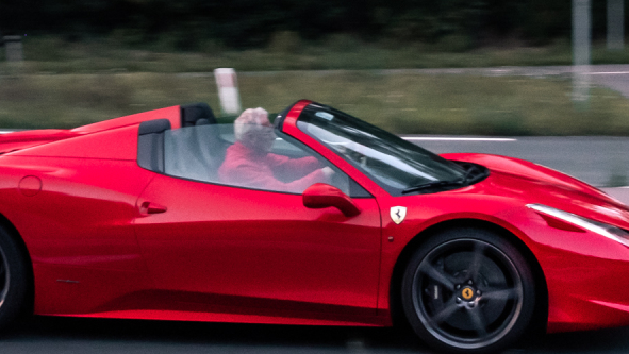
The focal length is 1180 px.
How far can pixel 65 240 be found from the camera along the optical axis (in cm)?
569

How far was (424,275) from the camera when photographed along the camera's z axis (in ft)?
18.1

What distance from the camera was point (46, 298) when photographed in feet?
18.9

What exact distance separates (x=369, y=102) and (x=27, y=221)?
1035cm

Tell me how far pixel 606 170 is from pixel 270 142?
583 cm

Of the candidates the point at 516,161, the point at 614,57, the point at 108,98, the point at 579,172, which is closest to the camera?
the point at 516,161

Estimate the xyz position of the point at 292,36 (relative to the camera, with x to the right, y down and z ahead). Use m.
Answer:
(-0.54, -3.37, 28.28)

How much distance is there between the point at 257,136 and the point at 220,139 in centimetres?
20

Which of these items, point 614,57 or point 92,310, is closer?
point 92,310

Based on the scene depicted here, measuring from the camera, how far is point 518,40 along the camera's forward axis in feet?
92.6

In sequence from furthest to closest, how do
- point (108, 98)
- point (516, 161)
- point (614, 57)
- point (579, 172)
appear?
point (614, 57) → point (108, 98) → point (579, 172) → point (516, 161)

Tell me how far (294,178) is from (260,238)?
342 millimetres

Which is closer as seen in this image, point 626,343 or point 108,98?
point 626,343

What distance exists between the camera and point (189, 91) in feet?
58.7

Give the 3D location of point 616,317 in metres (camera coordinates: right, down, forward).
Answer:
(1.37, 0.64, 5.45)

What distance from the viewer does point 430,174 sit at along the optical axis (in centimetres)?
587

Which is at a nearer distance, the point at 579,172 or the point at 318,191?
the point at 318,191

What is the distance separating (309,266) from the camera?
5.53 meters

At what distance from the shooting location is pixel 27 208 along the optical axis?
5.71 meters

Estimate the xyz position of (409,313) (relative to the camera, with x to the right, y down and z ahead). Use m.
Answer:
(0.44, 0.63, 5.53)

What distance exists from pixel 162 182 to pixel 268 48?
2355 cm

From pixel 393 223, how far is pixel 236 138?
91 cm

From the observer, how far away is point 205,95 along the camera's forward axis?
58.3 ft
